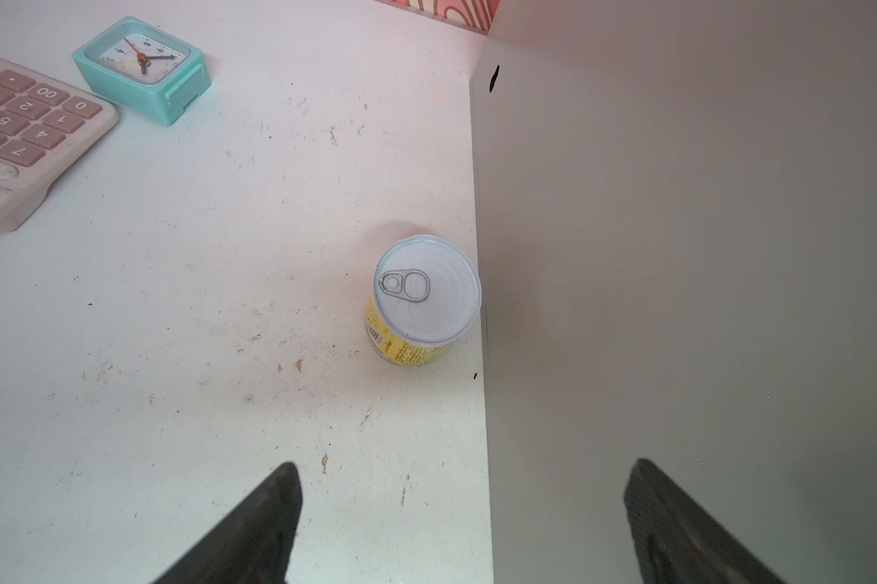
Input: Across and up/down, how far is the teal clock at (148, 71) from where the TCP is pointing?
(A) right by 238 mm, down by 93 mm
(B) left by 238 mm, up by 93 mm
(C) left by 238 mm, down by 93 mm
(D) right by 238 mm, up by 93 mm
Output: (B) left by 238 mm, up by 93 mm
Input: sideways offset the yellow can at (425, 303) vs gripper
(A) right by 22 mm
(B) left by 22 mm
Output: (B) left by 22 mm
Input: With 430 mm more along my pointing direction, would I still be short of the teal clock at (148, 71)?
(A) No
(B) Yes
Output: (A) No
Input: What's the depth of the yellow can at (425, 303) in this frame?
(A) 242 mm
(B) 446 mm
Output: (A) 242 mm
